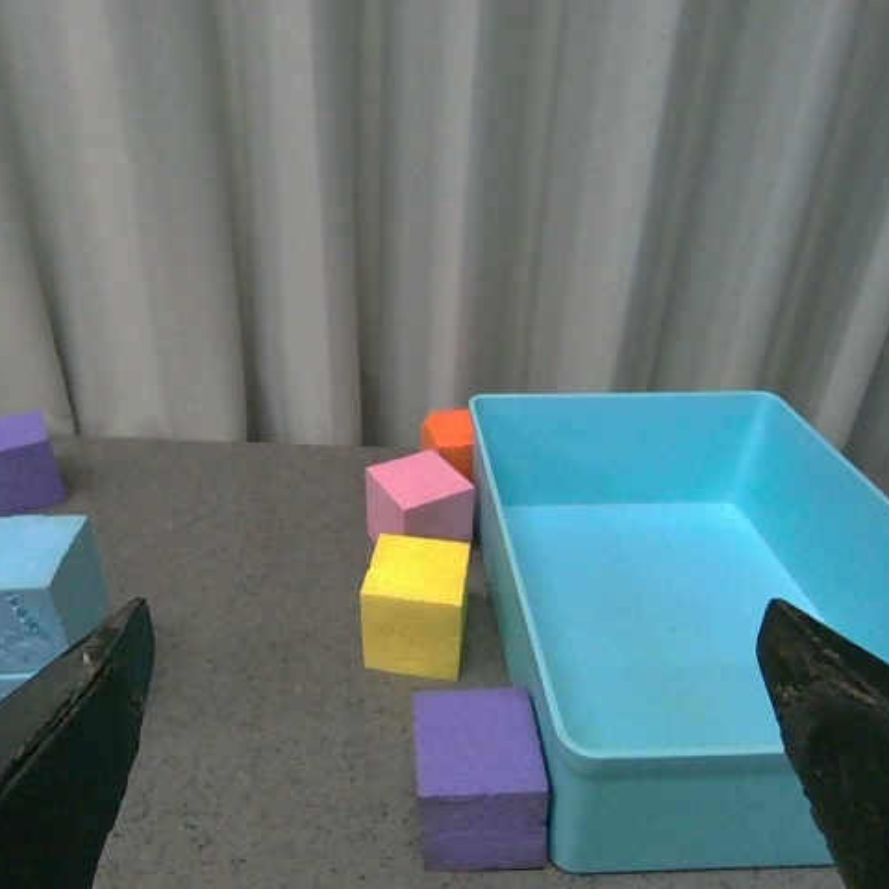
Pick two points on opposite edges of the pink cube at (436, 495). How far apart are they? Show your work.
Actual span: about 7.8 cm
Opposite edges: (367, 494), (474, 496)
Span in the image = sqrt((474 - 367)^2 + (496 - 494)^2) = 107 px
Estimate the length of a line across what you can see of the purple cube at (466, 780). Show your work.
Actual span: about 5.7 cm
Opposite edges: (418, 783), (546, 776)
Span in the image = sqrt((546 - 418)^2 + (783 - 776)^2) = 128 px
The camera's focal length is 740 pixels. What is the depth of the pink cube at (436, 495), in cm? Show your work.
Distance = focal length * actual span / span in the image = 740 * 7.8 / 107 = 53.9 cm
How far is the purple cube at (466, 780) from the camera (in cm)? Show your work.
Distance = focal length * actual span / span in the image = 740 * 5.7 / 128 = 33.0 cm
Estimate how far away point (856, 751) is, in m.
0.08
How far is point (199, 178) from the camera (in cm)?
59.6
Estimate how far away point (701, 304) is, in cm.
66.9
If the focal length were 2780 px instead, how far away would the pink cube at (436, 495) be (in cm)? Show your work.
Distance = focal length * actual span / span in the image = 2780 * 7.8 / 107 = 202.7 cm
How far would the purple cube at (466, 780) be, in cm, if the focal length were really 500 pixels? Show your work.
Distance = focal length * actual span / span in the image = 500 * 5.7 / 128 = 22.3 cm
